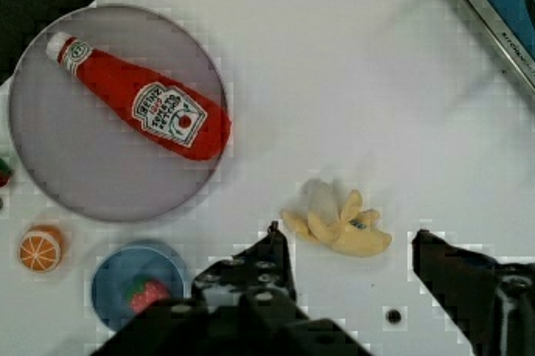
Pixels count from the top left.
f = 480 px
Input: Could a parallel gripper set to 10 centimeters close around the orange slice at pixel (39, 247)? Reply YES or NO.
Output: YES
